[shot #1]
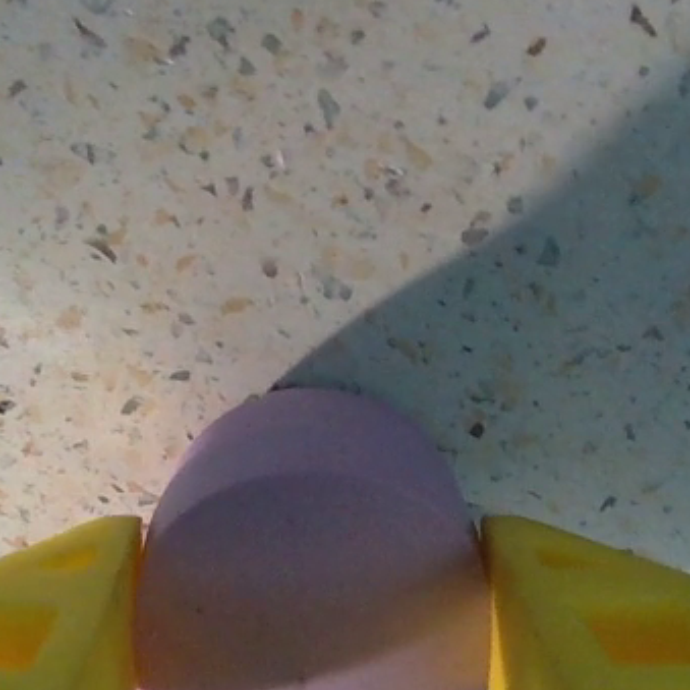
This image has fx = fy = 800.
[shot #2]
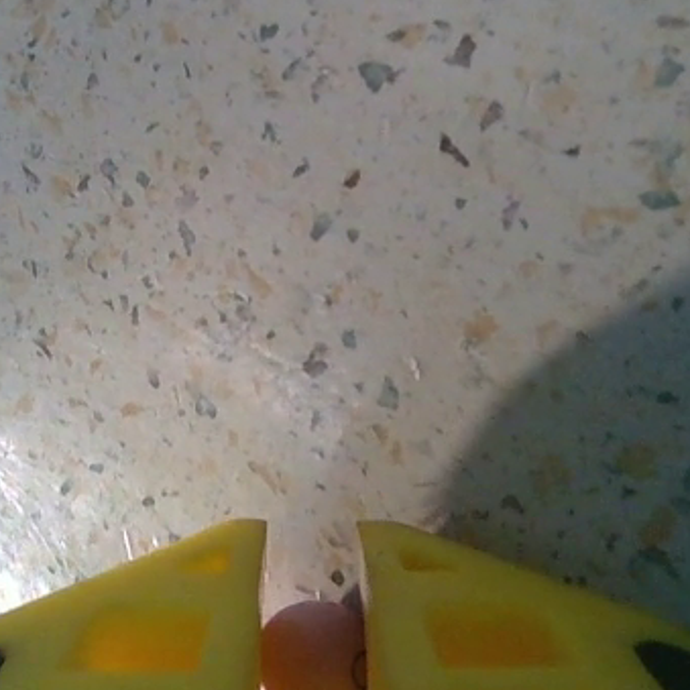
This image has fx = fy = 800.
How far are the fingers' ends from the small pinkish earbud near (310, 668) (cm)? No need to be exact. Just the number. 1
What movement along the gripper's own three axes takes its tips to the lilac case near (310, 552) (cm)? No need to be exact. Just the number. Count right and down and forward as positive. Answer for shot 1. (0, -1, -1)
